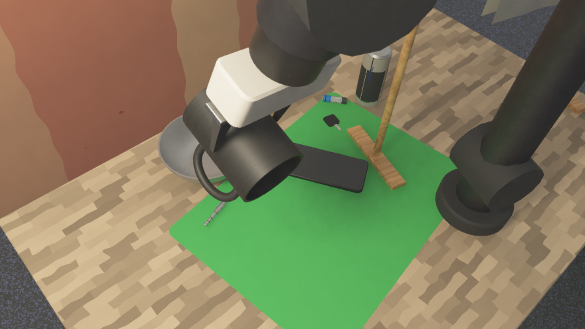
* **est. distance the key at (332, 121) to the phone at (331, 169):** 0.13 m
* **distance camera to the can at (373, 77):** 0.97 m
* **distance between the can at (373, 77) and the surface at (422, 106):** 0.15 m
